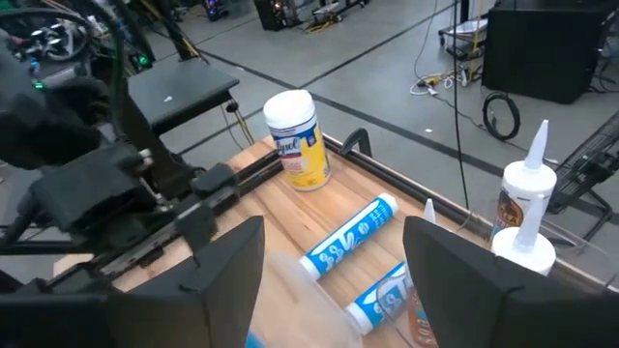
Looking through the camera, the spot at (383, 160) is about two hundred two centimetres away.
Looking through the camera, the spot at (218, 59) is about four hundred sixty centimetres away.
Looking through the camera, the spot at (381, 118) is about two hundred thirty-nine centimetres away.
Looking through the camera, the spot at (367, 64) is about three hundred seventeen centimetres away.
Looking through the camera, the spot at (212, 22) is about six hundred thirty centimetres away.
